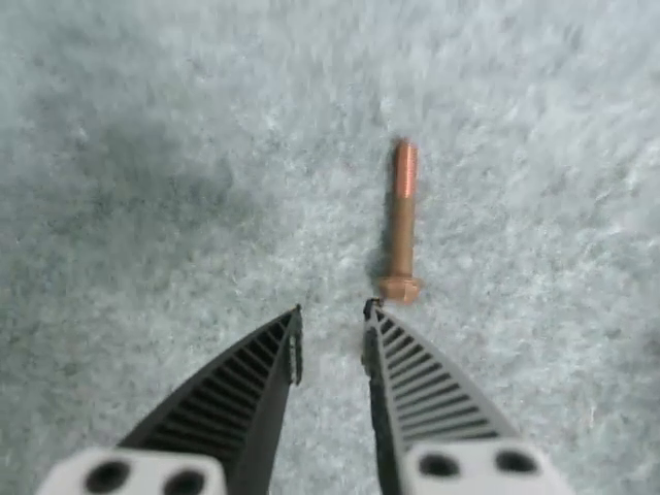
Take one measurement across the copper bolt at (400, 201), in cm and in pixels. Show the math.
Physical span: about 7.4 cm
Edge pixels: (400, 142), (400, 301)
Apparent span = 301 - 142 = 159 px
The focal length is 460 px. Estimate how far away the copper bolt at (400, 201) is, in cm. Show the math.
Distance from the camera = focal length * physical span / apparent span = 460 * 7.4 / 159 = 21.4 cm
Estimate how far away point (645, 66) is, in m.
0.23
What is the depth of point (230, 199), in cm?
21.6
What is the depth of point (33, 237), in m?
0.21
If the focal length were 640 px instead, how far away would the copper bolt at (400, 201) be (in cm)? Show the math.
Distance from the camera = focal length * physical span / apparent span = 640 * 7.4 / 159 = 29.8 cm
